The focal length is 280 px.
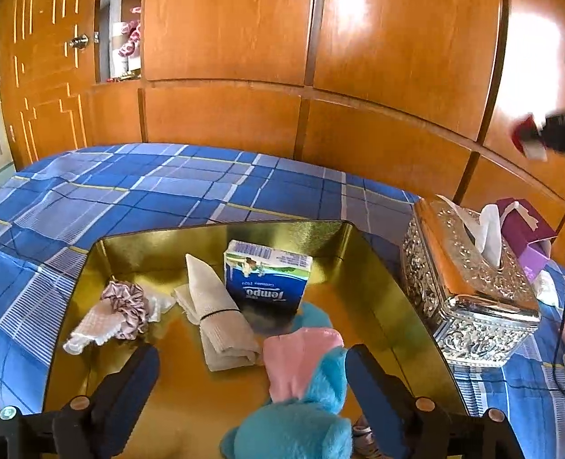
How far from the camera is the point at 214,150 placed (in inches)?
22.32

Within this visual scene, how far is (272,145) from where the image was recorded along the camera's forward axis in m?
0.58

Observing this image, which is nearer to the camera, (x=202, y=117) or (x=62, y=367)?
(x=62, y=367)

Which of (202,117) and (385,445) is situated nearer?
(385,445)

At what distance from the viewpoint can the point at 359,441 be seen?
0.15 metres

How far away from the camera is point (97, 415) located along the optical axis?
49 millimetres

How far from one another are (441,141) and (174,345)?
58.8cm

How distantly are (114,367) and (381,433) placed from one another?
0.21m

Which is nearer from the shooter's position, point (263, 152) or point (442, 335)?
point (442, 335)

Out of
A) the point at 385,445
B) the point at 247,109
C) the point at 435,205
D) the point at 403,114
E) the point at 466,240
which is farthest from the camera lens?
the point at 247,109

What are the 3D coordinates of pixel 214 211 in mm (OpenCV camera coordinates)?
(-94, -27, 376)

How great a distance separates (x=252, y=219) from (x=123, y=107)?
1.674ft

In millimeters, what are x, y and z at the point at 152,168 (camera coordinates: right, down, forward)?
(-244, -124, 482)

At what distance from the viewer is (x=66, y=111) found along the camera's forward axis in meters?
0.94

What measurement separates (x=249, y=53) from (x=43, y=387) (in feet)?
1.99

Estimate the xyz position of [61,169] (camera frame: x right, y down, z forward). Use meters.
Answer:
(-0.491, -0.160, 0.476)

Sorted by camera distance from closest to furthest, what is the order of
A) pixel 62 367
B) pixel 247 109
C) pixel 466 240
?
pixel 62 367 < pixel 466 240 < pixel 247 109

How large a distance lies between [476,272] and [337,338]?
130mm

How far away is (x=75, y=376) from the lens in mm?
142

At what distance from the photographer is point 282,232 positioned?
0.946 ft

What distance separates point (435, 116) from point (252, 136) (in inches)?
15.39

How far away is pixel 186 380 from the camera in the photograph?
18.0 centimetres

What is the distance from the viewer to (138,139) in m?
0.62
